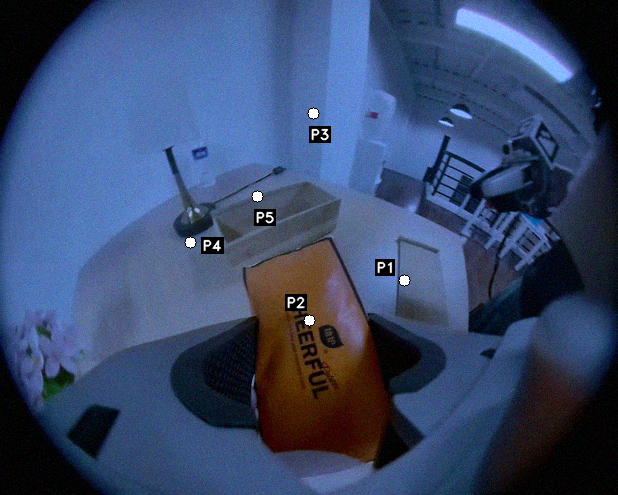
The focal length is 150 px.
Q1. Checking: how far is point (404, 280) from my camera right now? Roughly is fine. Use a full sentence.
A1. In camera coordinates, point (404, 280) has a depth of 244 mm.

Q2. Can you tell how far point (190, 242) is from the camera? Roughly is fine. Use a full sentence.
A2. The depth of point (190, 242) is 291 mm.

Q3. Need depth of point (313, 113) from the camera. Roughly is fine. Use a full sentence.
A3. Along the camera's viewing axis, point (313, 113) is 676 mm out.

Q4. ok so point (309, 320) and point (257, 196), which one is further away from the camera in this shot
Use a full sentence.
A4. In terms of distance to the camera, between point (309, 320) and point (257, 196) the larger belongs to point (257, 196).

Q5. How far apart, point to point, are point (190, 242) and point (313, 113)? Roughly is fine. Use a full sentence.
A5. distance from point (190, 242) to point (313, 113) is roughly 911 mm

